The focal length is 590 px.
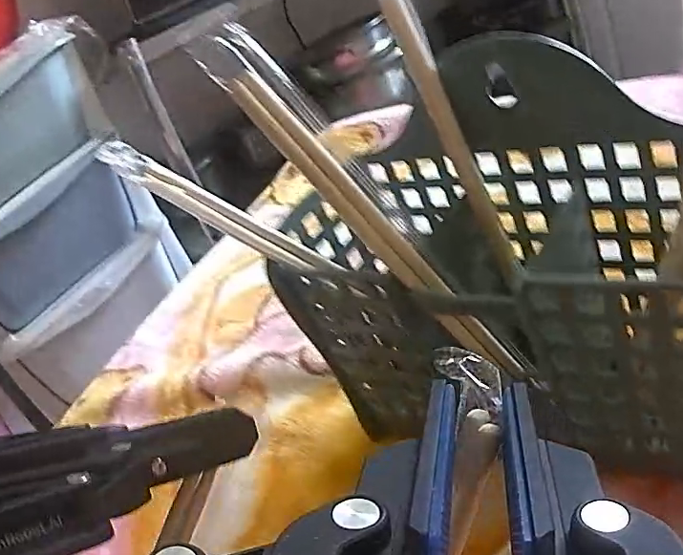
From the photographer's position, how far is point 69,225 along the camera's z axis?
0.77 meters

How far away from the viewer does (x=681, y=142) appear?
0.18 meters

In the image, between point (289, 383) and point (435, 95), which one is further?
point (289, 383)

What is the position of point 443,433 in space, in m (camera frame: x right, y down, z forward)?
(0.017, 0.027, 0.099)

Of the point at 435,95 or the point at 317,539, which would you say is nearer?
the point at 317,539

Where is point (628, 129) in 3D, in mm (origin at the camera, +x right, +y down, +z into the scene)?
(101, -54, 188)

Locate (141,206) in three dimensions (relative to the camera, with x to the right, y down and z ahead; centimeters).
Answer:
(-31.6, -10.5, 87.7)

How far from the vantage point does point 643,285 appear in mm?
144

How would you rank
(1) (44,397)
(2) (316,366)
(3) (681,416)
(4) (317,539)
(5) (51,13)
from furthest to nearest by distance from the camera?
(5) (51,13) > (1) (44,397) > (2) (316,366) > (3) (681,416) > (4) (317,539)

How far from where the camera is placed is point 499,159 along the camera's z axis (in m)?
0.23

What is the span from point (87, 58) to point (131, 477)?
786mm

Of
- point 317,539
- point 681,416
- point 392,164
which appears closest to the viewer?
point 317,539

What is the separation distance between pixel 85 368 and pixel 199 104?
62.5cm

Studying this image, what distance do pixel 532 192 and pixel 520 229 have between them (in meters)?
0.02

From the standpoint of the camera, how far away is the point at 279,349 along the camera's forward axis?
0.39 metres

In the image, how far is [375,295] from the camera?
216 mm

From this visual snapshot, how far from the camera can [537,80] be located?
199 millimetres

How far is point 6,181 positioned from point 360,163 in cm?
64.3

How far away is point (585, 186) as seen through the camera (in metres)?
0.21

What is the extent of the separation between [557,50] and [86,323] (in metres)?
0.78

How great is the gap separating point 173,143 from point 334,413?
0.60 meters

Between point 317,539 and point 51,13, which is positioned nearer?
point 317,539

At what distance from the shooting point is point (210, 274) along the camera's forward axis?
21.37 inches
